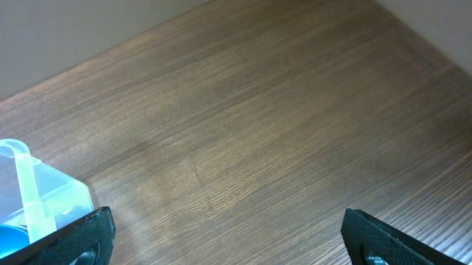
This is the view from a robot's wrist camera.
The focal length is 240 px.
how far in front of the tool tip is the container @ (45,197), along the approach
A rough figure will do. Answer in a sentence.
Projected onto the approach axis, the distance from the fingertips to the container comes to 131 mm.

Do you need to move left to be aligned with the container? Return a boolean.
true

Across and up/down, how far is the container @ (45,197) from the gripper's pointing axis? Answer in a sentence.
The in-plane displacement from the gripper axis to the container @ (45,197) amounts to 205 mm to the left and 101 mm down.

